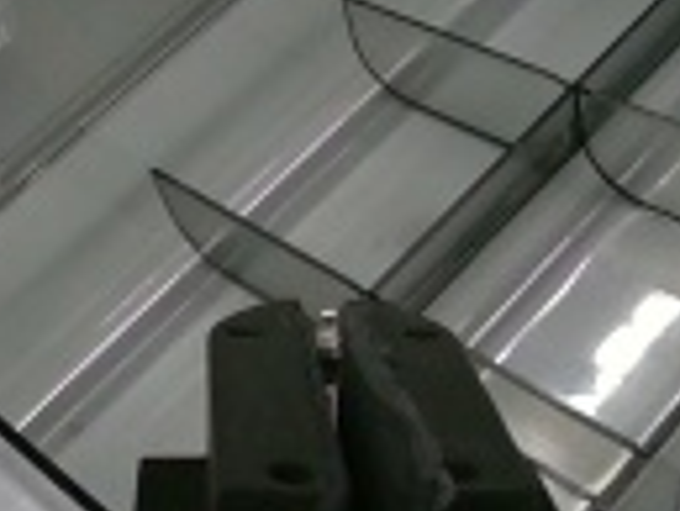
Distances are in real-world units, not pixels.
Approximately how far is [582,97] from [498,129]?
0.091 feet

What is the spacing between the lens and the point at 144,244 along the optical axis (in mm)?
253

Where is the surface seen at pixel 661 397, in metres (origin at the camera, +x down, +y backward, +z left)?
(0.026, -0.205, -0.056)

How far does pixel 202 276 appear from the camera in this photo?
0.244m

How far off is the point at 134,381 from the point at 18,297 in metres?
0.041

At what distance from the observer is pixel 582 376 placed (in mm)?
211

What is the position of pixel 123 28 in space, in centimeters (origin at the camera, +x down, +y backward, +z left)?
(-6.0, -31.1, 5.9)

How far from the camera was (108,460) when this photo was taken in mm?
216

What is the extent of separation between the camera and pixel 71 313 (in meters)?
0.245

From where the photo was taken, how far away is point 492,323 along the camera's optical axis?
22.2 cm

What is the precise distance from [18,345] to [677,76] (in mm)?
152

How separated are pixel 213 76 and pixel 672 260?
0.104 m

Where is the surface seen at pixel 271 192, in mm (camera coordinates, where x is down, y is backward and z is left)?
(-13, -258, 16)

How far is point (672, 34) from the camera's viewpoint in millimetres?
243

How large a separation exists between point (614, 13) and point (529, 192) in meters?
0.067

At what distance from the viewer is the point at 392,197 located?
250 mm

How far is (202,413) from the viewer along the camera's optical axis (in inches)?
8.66

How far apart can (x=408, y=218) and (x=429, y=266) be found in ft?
0.101
